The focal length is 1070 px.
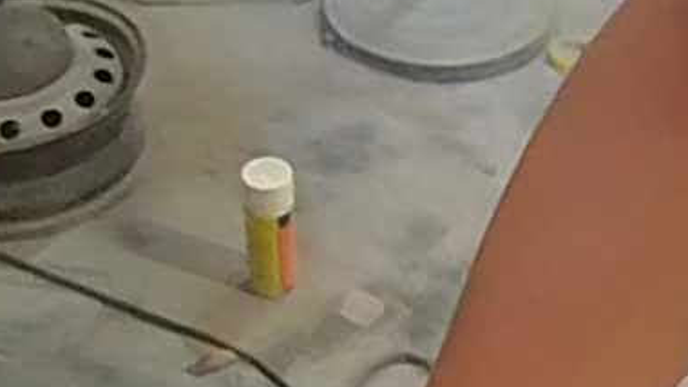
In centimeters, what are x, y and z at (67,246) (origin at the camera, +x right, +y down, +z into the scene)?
(-39.7, 7.7, 151.1)

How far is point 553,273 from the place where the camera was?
34.9 cm

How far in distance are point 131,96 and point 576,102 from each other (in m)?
1.315

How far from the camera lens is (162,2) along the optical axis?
6.702 feet

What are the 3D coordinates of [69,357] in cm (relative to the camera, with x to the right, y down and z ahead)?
(-35.3, 21.1, 135.0)

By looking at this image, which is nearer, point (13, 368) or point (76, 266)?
point (13, 368)

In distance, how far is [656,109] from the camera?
0.342 metres

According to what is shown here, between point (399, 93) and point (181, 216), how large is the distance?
44.5cm

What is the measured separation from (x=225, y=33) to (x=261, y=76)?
15.9cm

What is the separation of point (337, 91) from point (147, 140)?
0.371m

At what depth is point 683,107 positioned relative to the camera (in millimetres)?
341

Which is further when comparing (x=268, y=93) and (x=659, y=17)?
(x=268, y=93)

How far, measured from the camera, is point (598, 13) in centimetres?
204.2

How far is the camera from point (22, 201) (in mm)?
1510

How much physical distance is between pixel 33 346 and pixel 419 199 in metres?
0.586

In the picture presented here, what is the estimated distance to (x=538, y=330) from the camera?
354 millimetres

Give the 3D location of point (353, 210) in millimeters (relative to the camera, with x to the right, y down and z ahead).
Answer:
(14, 25, 1554)

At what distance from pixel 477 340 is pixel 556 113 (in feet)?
0.262

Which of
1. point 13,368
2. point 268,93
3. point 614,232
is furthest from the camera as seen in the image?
point 268,93

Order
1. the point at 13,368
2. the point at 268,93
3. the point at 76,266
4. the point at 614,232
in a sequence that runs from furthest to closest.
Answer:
the point at 268,93 → the point at 76,266 → the point at 13,368 → the point at 614,232

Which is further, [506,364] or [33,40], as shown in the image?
[33,40]

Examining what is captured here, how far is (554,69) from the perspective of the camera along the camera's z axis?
1865 millimetres

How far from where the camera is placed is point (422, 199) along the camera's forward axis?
157.3 cm
